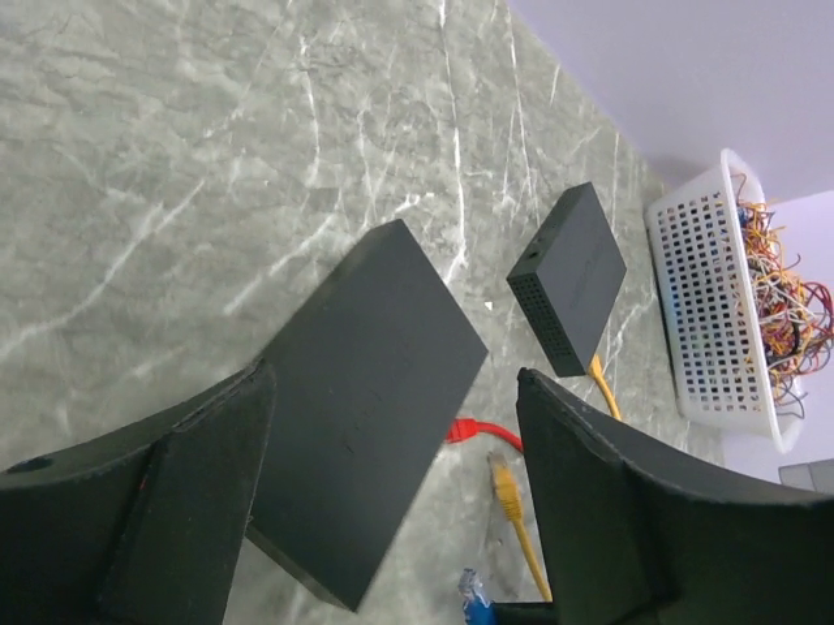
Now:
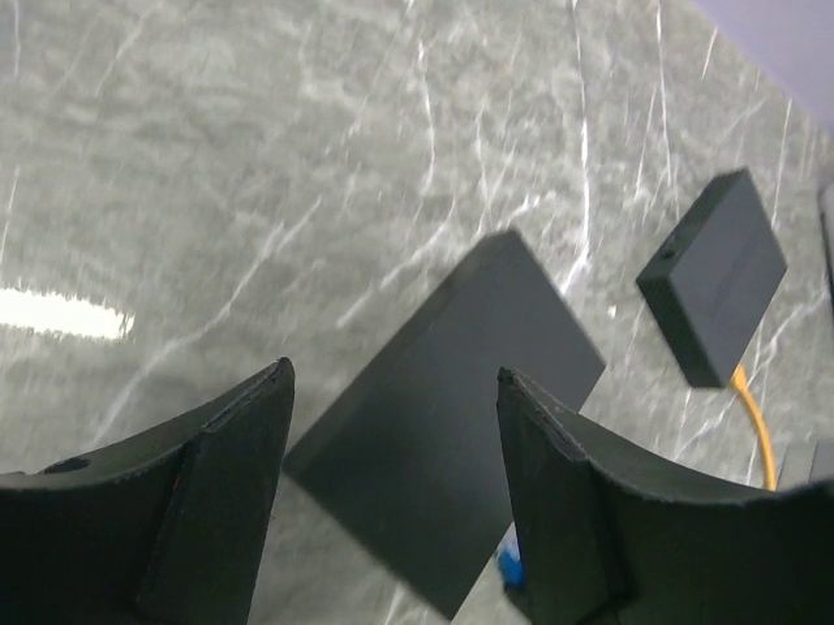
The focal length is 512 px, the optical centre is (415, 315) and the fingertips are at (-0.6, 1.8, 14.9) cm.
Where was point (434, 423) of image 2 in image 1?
[332, 410]
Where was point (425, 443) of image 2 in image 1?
[324, 430]
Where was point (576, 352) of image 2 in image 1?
[463, 340]
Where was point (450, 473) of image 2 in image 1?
[350, 460]
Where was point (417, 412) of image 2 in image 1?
[314, 397]
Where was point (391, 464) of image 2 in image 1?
[290, 451]
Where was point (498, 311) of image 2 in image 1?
[388, 298]
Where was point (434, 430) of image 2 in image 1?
[333, 417]
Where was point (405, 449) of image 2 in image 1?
[304, 437]
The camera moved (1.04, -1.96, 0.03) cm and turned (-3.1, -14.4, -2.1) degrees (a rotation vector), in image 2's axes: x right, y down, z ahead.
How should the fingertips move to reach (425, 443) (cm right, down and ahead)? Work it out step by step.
Same point in image 1: (324, 430)
Lens distortion: small
Corrected for the turn = (324, 430) rotated by (3.1, 14.4, 2.1) degrees = (450, 399)
Shift in y = 399 - 443 = -44 px
Pixels from centre = 399 - 315 = 84 px
Depth = (focal length * move down - pixels from centre * move ahead) / shift = (512 * (-1.96) - 84 * 0.03) / (-44) = (-1003.52 - 2.52) / (-44) = -1006.04 / (-44) = 22.9 cm
Right of the camera = (x - centre x) * depth / focal length = (425 - 415) * 22.9 / 512 = 0.4 cm
Down from the camera = (y - centre y) * depth / focal length = (443 - 315) * 22.9 / 512 = 5.7 cm
Offset = (right, down, depth) - fingertips = (0.4, 5.7, 22.9) - (-0.6, 1.8, 14.9) = (1.0, 3.9, 8.0) cm
Between the fingers? no
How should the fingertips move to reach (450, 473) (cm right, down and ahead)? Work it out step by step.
Same point in image 1: (350, 460)
Lens distortion: small
Corrected for the turn = (350, 460) rotated by (3.1, 14.4, 2.1) degrees = (475, 430)
Shift in y = 430 - 473 = -43 px
Pixels from centre = 430 - 315 = 115 px
Depth = (focal length * move down - pixels from centre * move ahead) / shift = (512 * (-1.96) - 115 * 0.03) / (-43) = (-1003.52 - 3.45) / (-43) = -1006.97 / (-43) = 23.4 cm
Right of the camera = (x - centre x) * depth / focal length = (450 - 415) * 23.4 / 512 = 1.6 cm
Down from the camera = (y - centre y) * depth / focal length = (473 - 315) * 23.4 / 512 = 7.2 cm
Offset = (right, down, depth) - fingertips = (1.6, 7.2, 23.4) - (-0.6, 1.8, 14.9) = (2.2, 5.4, 8.5) cm
Between the fingers? no
